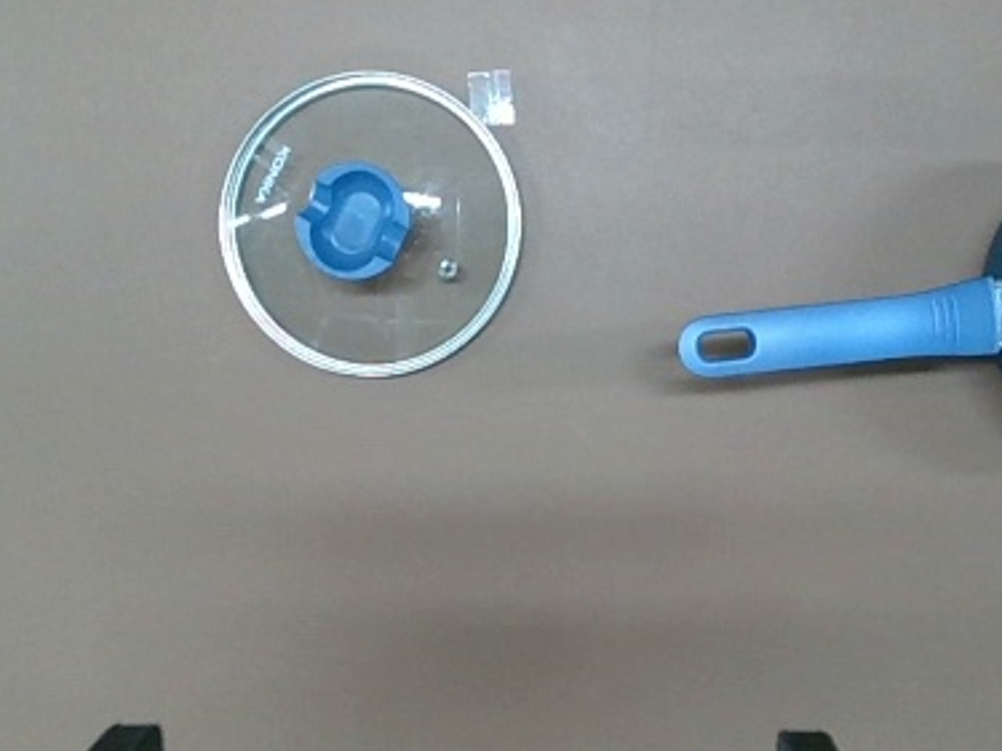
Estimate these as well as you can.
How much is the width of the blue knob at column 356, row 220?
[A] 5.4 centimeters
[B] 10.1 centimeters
[A]
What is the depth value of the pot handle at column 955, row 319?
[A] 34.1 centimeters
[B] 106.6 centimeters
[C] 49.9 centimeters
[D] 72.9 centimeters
[C]
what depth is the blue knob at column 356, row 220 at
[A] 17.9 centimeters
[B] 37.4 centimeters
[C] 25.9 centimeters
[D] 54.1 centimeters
[D]
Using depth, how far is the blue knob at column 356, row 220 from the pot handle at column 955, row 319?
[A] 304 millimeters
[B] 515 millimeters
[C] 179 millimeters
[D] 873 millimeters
[A]
